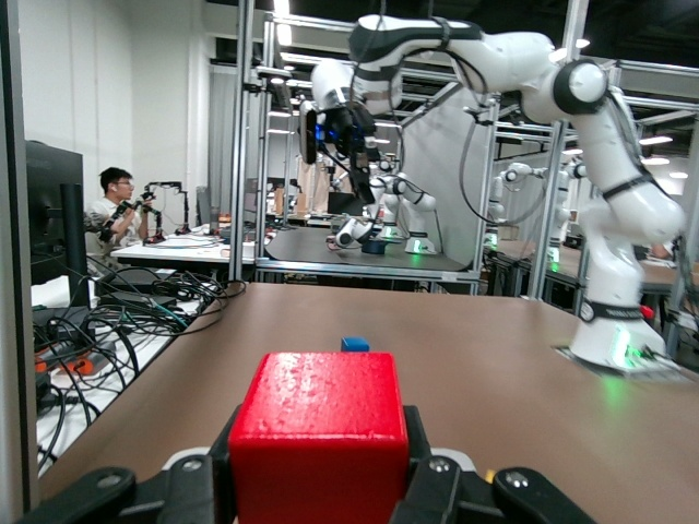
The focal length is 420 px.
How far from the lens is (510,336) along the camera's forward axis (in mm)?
1168

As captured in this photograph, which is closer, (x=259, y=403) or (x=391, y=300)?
(x=259, y=403)

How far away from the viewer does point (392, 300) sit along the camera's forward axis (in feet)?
4.94

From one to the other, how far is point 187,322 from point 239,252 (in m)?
0.52

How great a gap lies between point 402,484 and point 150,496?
67mm

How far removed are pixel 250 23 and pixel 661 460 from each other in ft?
5.14

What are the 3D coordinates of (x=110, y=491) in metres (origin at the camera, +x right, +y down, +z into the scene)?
(-0.059, 0.055, 0.102)

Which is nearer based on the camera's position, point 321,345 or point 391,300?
point 321,345

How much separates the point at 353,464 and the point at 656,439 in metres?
0.77

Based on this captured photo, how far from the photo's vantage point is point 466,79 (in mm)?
912

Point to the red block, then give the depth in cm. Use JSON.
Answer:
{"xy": [323, 438], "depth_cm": 11.8}

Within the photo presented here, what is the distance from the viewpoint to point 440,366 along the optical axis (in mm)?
917

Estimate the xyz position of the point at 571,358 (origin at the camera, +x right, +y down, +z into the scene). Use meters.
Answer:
(0.534, 0.224, 1.026)

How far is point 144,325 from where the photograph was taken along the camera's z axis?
39.64 inches

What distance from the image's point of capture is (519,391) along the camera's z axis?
81.7 centimetres

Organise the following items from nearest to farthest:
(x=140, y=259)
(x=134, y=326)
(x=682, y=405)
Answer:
(x=682, y=405)
(x=134, y=326)
(x=140, y=259)

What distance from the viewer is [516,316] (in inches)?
55.14

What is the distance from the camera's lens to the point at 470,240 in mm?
2426
